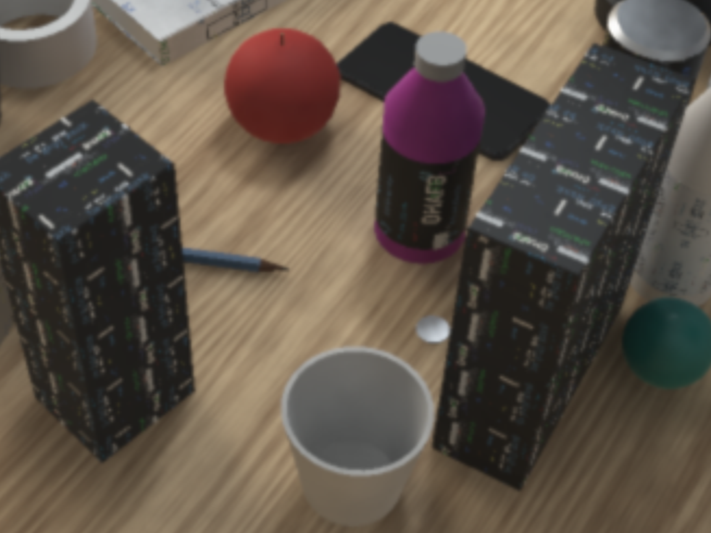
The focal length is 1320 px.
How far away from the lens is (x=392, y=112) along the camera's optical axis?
0.82m

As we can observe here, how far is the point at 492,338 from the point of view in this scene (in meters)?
0.70

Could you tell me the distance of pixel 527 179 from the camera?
2.207ft

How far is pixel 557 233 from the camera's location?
0.65 metres

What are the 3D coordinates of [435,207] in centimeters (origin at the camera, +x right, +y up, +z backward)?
(5.1, 3.8, -85.6)

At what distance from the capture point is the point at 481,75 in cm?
100.9

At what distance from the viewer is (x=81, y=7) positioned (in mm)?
982

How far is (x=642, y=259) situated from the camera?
34.29 inches

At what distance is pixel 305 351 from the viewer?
84.9 cm

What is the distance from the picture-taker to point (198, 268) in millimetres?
889

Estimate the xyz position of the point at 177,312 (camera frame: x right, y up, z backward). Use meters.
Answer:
(-0.102, -0.026, -0.752)
